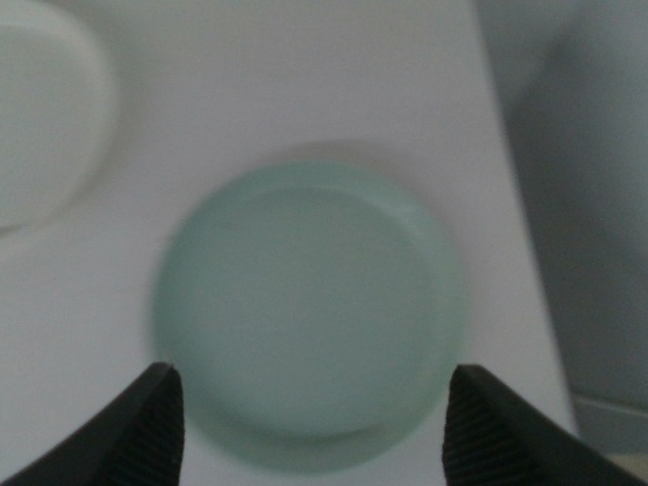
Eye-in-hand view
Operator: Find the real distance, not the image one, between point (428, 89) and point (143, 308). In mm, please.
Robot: 241mm
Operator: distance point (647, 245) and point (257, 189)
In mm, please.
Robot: 334mm
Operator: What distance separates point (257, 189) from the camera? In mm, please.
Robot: 394mm
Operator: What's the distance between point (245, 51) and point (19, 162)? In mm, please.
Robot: 170mm
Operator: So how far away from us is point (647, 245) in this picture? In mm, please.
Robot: 520mm
